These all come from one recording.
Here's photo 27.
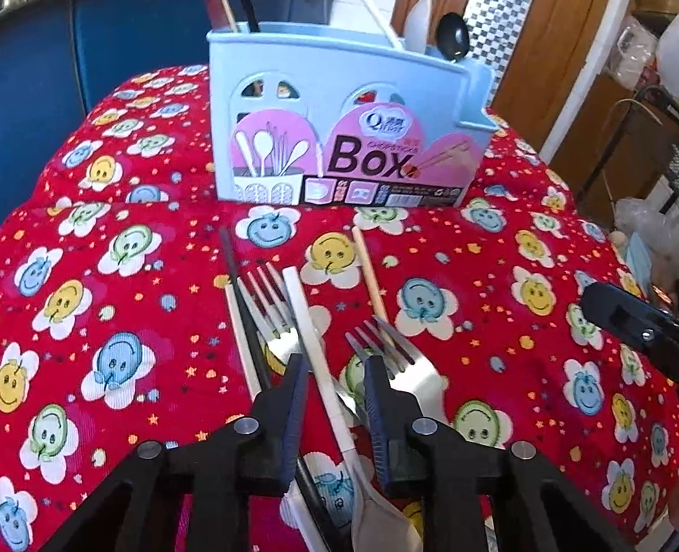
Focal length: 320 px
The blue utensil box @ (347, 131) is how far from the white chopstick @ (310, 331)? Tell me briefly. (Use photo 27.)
The straight-line distance between the white chopstick @ (310, 331) and the blue utensil box @ (347, 131) is 4 inches.

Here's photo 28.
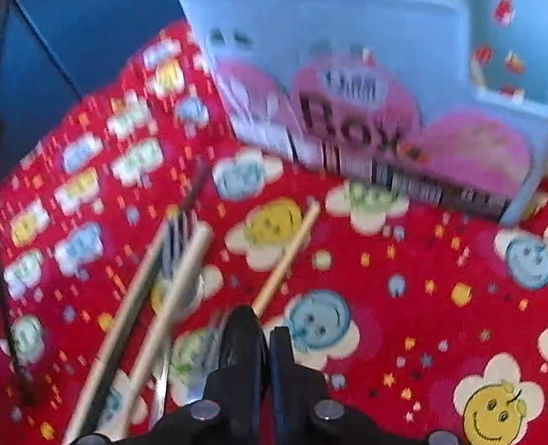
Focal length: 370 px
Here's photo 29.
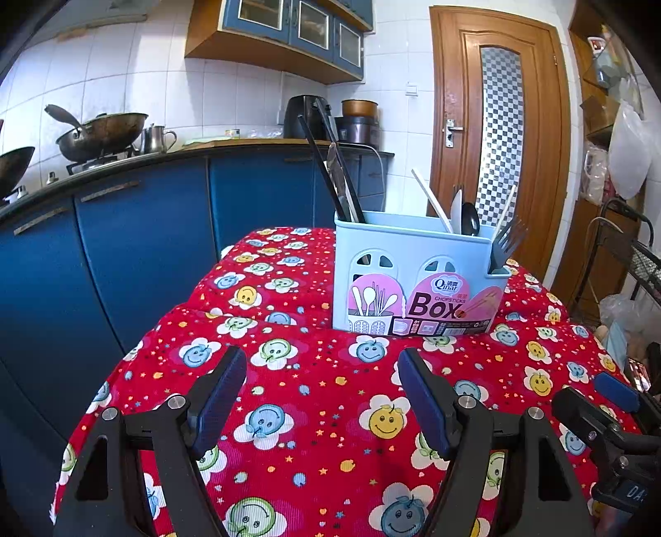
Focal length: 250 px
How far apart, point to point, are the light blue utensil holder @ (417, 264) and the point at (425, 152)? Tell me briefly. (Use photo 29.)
Going straight from the light blue utensil holder @ (417, 264) to the point at (425, 152) covers 58 inches.

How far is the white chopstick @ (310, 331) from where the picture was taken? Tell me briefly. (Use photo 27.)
The white chopstick @ (310, 331) has a depth from the camera of 6 inches.

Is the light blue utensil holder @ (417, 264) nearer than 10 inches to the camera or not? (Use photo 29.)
Yep

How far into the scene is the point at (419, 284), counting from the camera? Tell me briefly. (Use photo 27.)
Seen from the camera, the point at (419, 284) lies at a depth of 7 inches.

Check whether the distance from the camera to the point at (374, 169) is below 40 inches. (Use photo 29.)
Nope

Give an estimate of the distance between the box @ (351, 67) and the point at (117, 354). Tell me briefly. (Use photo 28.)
Going straight from the box @ (351, 67) to the point at (117, 354) covers 7 inches.

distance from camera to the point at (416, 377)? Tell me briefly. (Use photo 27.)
Relative to the camera, the point at (416, 377) sits at a depth of 5 inches.

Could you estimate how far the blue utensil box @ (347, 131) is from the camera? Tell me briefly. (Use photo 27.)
Along the camera's viewing axis, the blue utensil box @ (347, 131) is 7 inches out.

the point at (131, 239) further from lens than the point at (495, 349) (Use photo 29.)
Yep

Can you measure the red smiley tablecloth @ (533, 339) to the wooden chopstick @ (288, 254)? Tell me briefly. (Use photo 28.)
The 3D distance between the red smiley tablecloth @ (533, 339) and the wooden chopstick @ (288, 254) comes to 5 inches.

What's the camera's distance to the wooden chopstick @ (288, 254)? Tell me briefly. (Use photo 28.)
Looking through the camera, the wooden chopstick @ (288, 254) is about 7 inches away.

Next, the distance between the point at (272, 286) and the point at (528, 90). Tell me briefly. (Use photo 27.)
The real-world distance between the point at (272, 286) and the point at (528, 90) is approximately 61 inches.

